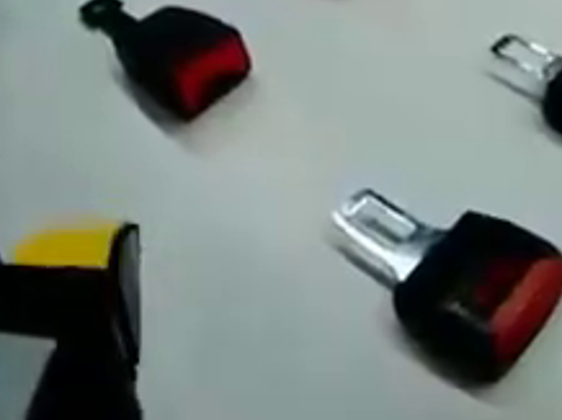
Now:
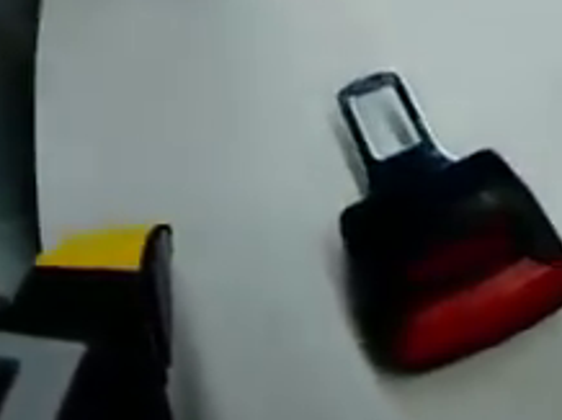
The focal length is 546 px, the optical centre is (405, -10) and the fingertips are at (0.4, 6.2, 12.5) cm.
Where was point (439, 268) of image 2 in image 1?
[482, 295]
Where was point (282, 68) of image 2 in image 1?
[263, 218]
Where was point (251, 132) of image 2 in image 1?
[268, 270]
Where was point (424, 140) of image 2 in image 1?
[416, 224]
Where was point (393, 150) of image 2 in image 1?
[401, 239]
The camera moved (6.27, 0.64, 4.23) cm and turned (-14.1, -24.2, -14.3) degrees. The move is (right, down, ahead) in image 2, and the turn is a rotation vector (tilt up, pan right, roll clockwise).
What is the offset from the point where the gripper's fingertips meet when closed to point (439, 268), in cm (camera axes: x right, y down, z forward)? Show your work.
Same point in image 1: (482, 295)
Lens distortion: significant, but it mostly cancels in the depth
With the camera's turn undone = (482, 295) rotated by (14.1, 24.2, 14.3) degrees = (654, 201)
Disparity in x = 654 − 439 = 215 px
Pixels from centre = 654 − 405 = 249 px
Depth = (focal length × move right − pixels from centre × move ahead) ÷ disparity = (546 × 6.27 − 249 × 4.23) ÷ 215 = (3423.42 − 1053.27) ÷ 215 = 2370.15 ÷ 215 = 11.0 cm
Right of the camera ≈ 0.8 cm
Down from the camera ≈ 6.2 cm
Offset = (right, down, depth) − fingertips = (0.8, 6.2, 11.0) − (0.4, 6.2, 12.5) = (0.4, 0.0, -1.5) cm
Between the fingers? yes
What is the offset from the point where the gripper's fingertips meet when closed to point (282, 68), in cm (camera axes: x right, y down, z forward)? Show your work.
Same point in image 1: (263, 218)
Lens distortion: too large to triangulate
Estimated depth ≈ 18.6 cm
Right of the camera = (x − centre x) × depth ÷ focal length = (282 − 405) × 18.6 ÷ 546 = -4.2 cm
Down from the camera = (y − centre y) × depth ÷ focal length = (68 − (-10)) × 18.6 ÷ 546 = 2.7 cm
Offset = (right, down, depth) − fingertips = (-4.2, 2.7, 18.6) − (0.4, 6.2, 12.5) = (-4.6, -3.5, 6.1) cm
Between the fingers? no
